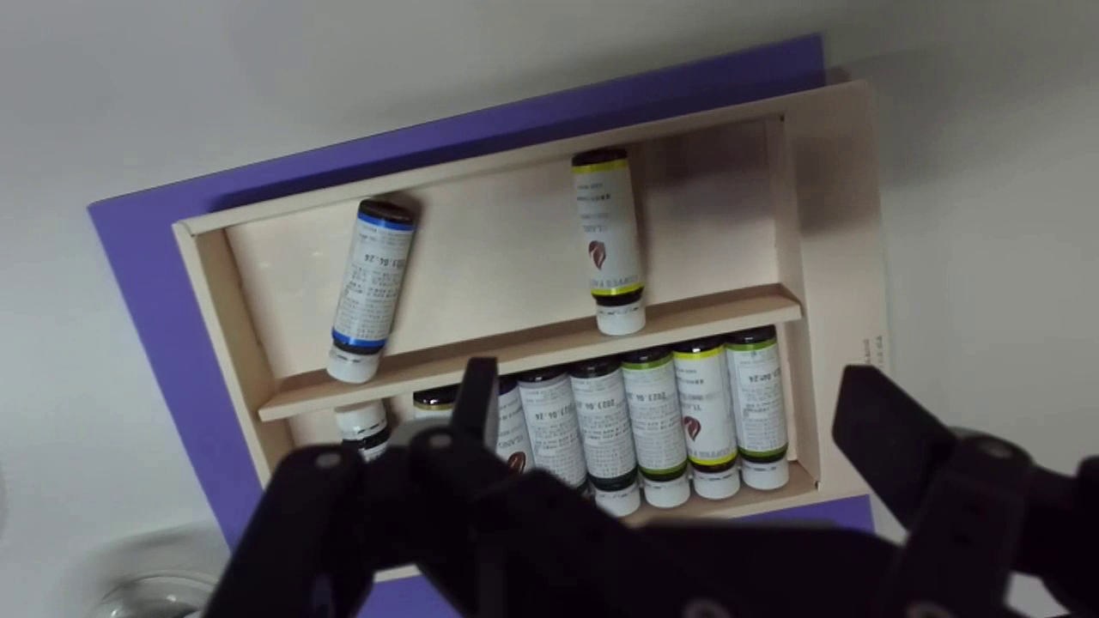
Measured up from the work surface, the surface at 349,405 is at 2.2cm.
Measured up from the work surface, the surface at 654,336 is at 2.6cm.
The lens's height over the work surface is 28.9cm.
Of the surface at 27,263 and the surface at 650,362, the surface at 27,263 is lower.
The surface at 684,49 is 0.0cm above the work surface.
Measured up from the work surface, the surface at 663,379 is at 2.2cm.
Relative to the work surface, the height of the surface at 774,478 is 2.5cm.
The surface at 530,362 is 2.5cm above the work surface.
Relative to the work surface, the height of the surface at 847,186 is 3.0cm.
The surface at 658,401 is 2.3cm above the work surface.
